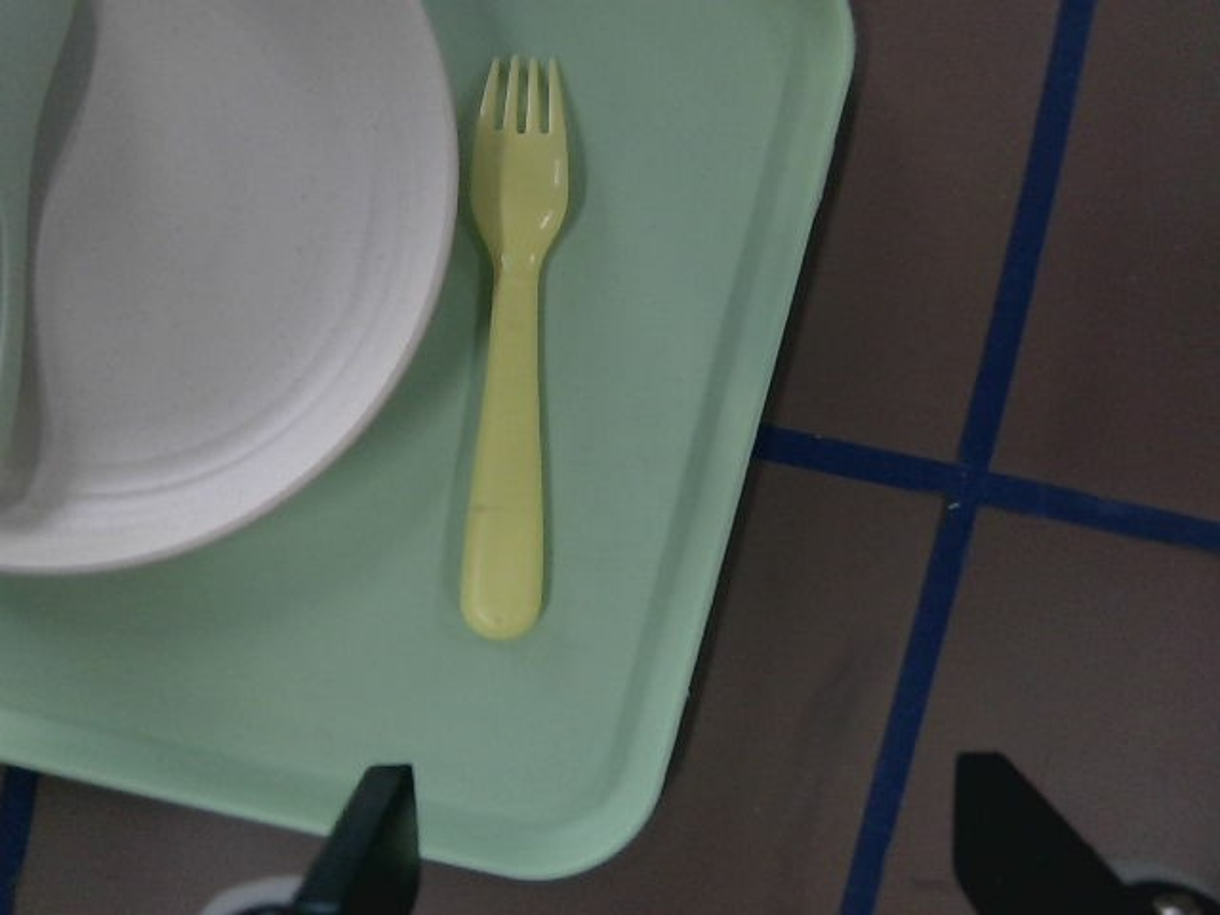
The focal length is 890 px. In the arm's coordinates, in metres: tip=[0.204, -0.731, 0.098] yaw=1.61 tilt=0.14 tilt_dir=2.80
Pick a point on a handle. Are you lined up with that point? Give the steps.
Handle: at (502, 576)
Where the gripper would land: (645, 678)
Error right in the image ~ -0.038 m
Error up in the image ~ 0.030 m
Image right, in the arm's axes = (cos(yaw), sin(yaw)) = (cos(1.61), sin(1.61)) = (-0.039, 0.999)
Image up, in the arm's axes = (-sin(yaw), cos(yaw)) = (-0.999, -0.039)
Move = error right * image right + error up * image up = -0.038 * (-0.039, 0.999) + 0.030 * (-0.999, -0.039) = (-0.028, -0.039) m
Target = tip + move = (0.204, -0.731) + (-0.028, -0.039) = (0.176, -0.770) m
Distance to move = sqrt((-0.028)**2 + (-0.039)**2) = 0.048 m
Lined up (within 0.02 m)? 0.048 >= 0.02, so no
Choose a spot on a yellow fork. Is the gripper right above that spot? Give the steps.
Yellow fork: at (519, 176)
Where the gripper would land: (645, 678)
Error right in the image ~ -0.031 m
Error up in the image ~ 0.136 m
Image right, in the arm's axes = (cos(yaw), sin(yaw)) = (cos(1.61), sin(1.61)) = (-0.039, 0.999)
Image up, in the arm's axes = (-sin(yaw), cos(yaw)) = (-0.999, -0.039)
Move = error right * image right + error up * image up = -0.031 * (-0.039, 0.999) + 0.136 * (-0.999, -0.039) = (-0.135, -0.036) m
Target = tip + move = (0.204, -0.731) + (-0.135, -0.036) = (0.069, -0.767) m
Distance to move = sqrt((-0.135)**2 + (-0.036)**2) = 0.140 m
Lined up (within 0.02 m)? 0.140 >= 0.02, so no
